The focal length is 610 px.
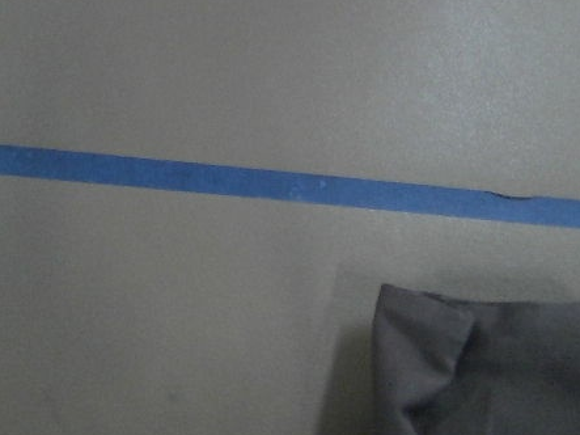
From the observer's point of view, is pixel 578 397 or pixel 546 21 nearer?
pixel 578 397

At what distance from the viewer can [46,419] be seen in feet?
0.562

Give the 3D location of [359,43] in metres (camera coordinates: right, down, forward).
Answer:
(0.025, -0.062, 0.218)

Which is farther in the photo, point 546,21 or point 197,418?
point 546,21

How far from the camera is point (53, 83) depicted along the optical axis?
203mm

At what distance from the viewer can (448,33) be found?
0.732 ft

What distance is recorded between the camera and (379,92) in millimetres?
213

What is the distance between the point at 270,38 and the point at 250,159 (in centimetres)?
4.6

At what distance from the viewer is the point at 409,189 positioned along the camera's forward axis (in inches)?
7.99

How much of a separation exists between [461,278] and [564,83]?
0.085 m

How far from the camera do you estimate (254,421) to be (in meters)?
0.176

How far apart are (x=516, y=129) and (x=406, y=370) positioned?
9.4cm

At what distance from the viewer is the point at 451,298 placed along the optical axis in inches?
7.55

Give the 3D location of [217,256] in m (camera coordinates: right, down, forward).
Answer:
(-0.023, 0.012, 0.190)

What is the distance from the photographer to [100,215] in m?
0.190

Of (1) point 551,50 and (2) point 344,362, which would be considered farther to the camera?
(1) point 551,50

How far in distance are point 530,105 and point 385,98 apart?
52 millimetres

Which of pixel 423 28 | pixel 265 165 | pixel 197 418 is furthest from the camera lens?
pixel 423 28

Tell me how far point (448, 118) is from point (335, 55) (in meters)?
0.045

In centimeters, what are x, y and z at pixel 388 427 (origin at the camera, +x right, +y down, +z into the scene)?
(2.8, 6.1, 17.6)

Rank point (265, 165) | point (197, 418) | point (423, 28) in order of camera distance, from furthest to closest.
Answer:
point (423, 28)
point (265, 165)
point (197, 418)

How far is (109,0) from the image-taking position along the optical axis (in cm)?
21.4
